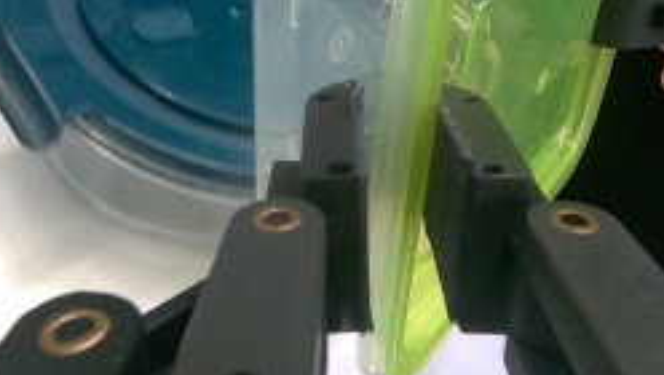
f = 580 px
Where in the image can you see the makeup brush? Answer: I don't see any makeup brush in this image.
Estimate how far from the lens the blue-lidded container at <137, 52> is. In millimeters, please. Reply in plain English. Answer: The camera sees the blue-lidded container at <137, 52> at a depth of 184 millimeters.
